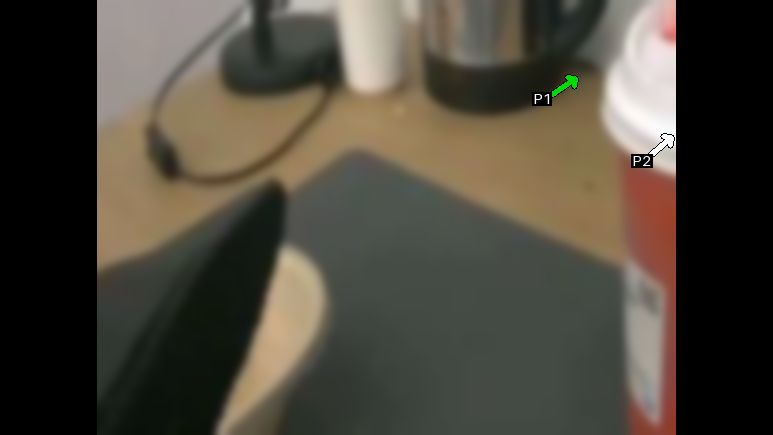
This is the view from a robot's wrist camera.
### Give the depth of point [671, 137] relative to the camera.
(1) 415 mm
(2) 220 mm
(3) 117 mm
2

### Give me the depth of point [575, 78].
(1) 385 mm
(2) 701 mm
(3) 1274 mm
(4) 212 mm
2

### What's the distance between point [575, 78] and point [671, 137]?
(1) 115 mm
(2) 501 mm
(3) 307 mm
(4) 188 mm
2

